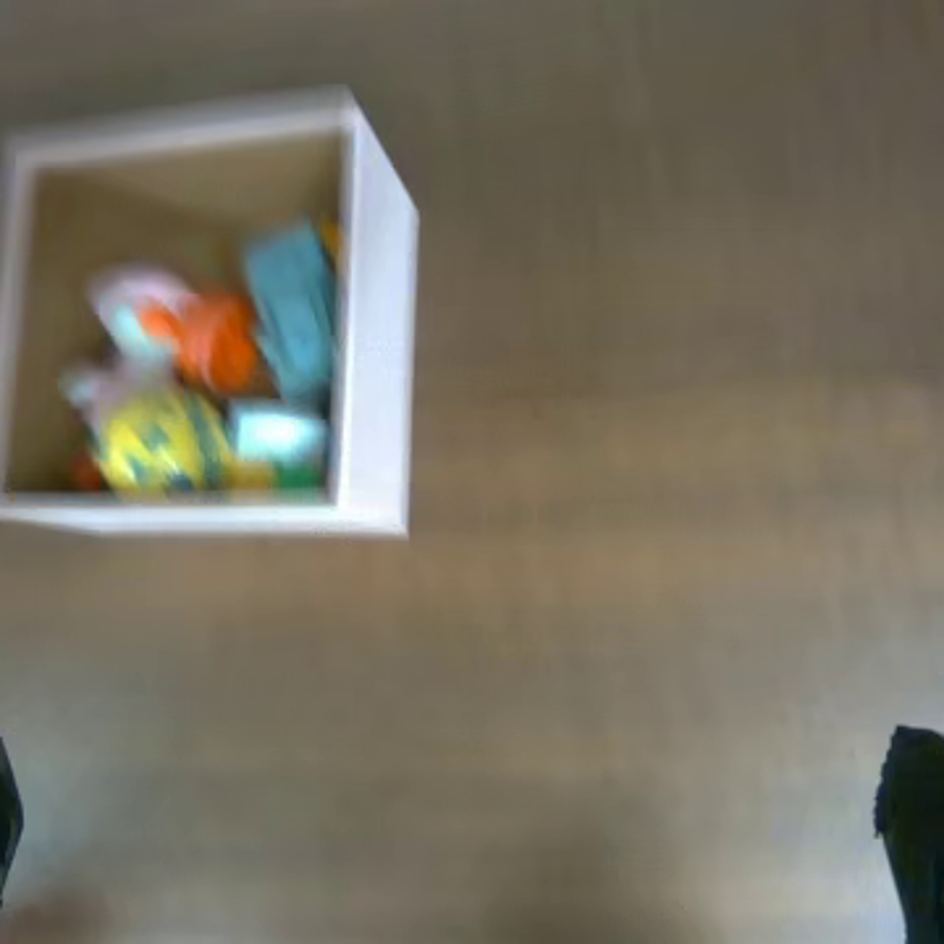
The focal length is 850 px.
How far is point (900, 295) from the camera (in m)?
0.42
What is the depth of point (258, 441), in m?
0.43
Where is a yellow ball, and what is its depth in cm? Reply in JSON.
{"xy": [163, 447], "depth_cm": 40.2}
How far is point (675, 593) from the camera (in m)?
0.42
